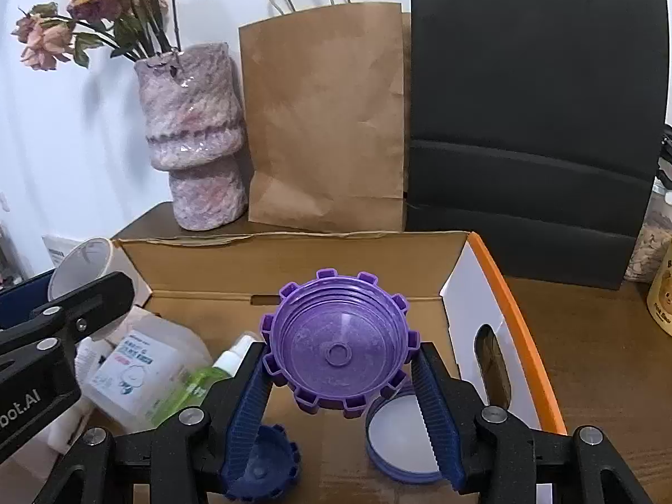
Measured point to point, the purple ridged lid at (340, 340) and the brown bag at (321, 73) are 12.1 inches apart.
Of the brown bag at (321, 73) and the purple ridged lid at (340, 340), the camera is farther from the brown bag.
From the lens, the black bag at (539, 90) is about 9.1 inches away.
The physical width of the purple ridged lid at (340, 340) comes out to 1.9 inches.
